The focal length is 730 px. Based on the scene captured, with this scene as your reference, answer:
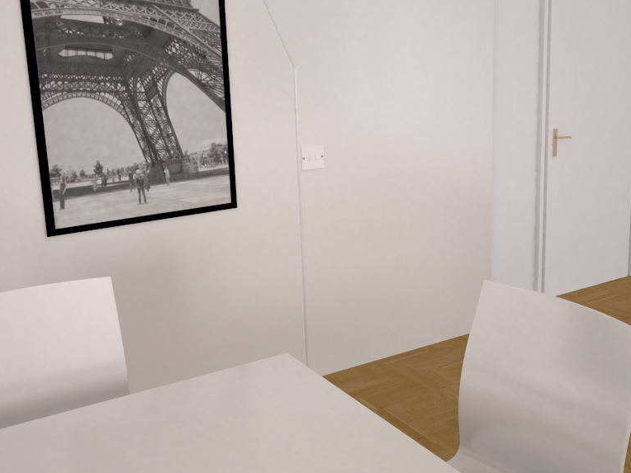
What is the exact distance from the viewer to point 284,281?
10.9 feet

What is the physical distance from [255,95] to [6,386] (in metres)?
1.63

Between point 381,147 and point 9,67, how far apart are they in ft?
5.48

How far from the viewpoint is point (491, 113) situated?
375cm

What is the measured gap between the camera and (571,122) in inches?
168

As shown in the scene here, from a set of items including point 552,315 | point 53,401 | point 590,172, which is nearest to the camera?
point 552,315

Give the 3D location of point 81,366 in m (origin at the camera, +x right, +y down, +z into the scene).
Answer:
(-0.63, 0.35, 1.96)

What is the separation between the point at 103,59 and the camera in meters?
2.68

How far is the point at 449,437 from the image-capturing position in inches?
116

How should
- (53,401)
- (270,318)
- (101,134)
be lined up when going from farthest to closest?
(270,318) > (101,134) > (53,401)

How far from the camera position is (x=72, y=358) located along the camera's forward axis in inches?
77.0

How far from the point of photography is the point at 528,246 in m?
4.32

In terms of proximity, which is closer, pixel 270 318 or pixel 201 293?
pixel 201 293

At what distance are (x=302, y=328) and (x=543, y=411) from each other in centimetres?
179

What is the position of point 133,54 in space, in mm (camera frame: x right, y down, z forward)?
(-694, -695, 2737)

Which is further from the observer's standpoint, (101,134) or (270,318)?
(270,318)

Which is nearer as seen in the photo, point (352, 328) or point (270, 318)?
point (270, 318)

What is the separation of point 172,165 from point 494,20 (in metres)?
1.99

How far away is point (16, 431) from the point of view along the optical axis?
5.33 ft

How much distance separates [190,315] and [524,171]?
7.04ft

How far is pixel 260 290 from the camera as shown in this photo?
3.25 metres

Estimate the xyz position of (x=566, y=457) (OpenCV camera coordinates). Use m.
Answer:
(0.56, 0.49, 1.67)

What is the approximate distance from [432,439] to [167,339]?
1.15 metres
